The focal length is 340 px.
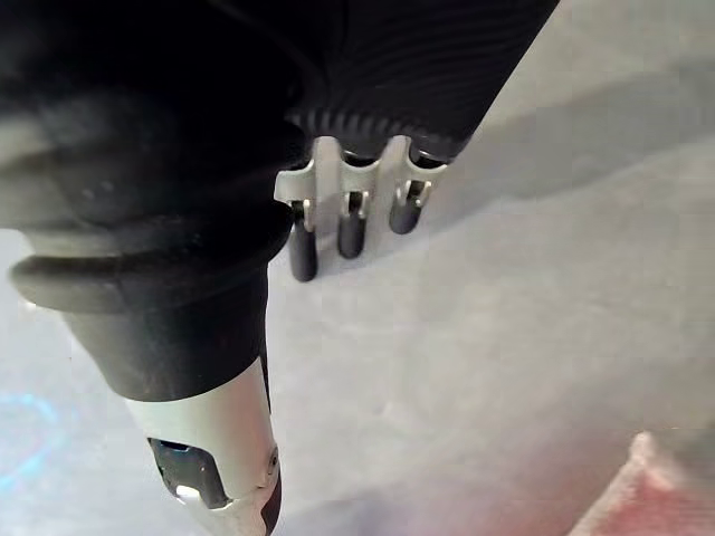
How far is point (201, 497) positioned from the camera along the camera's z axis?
0.281ft

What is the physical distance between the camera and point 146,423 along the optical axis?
71 millimetres

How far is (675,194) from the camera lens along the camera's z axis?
218 millimetres

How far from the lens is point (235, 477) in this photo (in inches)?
3.48

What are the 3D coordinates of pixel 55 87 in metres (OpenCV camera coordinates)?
(-0.032, -0.021, 0.037)

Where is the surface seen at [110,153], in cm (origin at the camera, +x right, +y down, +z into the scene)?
(-2.9, -1.5, 4.2)

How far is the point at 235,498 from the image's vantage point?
3.61 inches

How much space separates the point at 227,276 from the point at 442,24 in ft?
0.18

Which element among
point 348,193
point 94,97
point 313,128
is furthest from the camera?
point 348,193

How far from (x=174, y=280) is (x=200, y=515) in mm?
74

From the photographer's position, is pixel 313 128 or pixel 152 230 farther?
pixel 313 128

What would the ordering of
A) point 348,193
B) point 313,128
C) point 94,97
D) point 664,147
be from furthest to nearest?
point 664,147 → point 348,193 → point 313,128 → point 94,97

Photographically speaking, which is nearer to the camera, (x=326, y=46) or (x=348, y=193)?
(x=326, y=46)

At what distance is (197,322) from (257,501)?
6.9 centimetres

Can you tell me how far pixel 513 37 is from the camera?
62 millimetres

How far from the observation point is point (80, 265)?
0.162 feet

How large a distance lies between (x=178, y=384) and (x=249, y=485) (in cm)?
4.6

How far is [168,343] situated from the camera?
0.194 ft

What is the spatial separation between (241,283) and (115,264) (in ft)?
0.06

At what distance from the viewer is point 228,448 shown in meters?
0.08

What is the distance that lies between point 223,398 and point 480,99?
88 millimetres

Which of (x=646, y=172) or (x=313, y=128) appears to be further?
(x=646, y=172)

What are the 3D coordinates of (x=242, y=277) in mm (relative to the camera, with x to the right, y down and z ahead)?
(-19, 0, 61)
